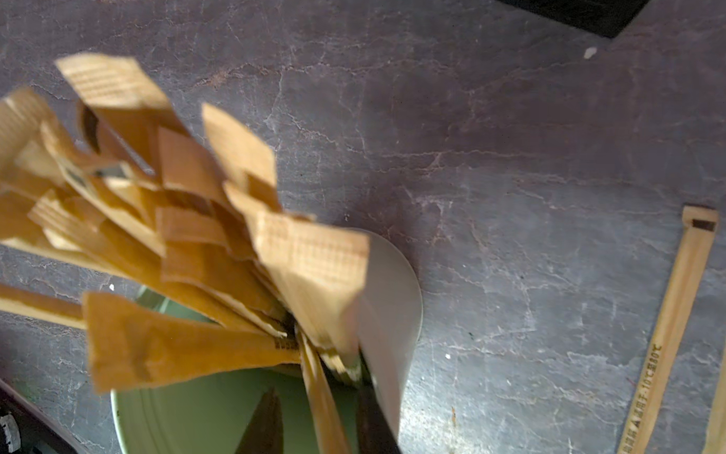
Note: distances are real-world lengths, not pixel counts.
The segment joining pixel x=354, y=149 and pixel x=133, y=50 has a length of 243 millimetres.
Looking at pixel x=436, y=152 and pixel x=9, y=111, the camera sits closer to pixel x=9, y=111.
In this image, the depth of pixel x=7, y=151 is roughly 55 millimetres.
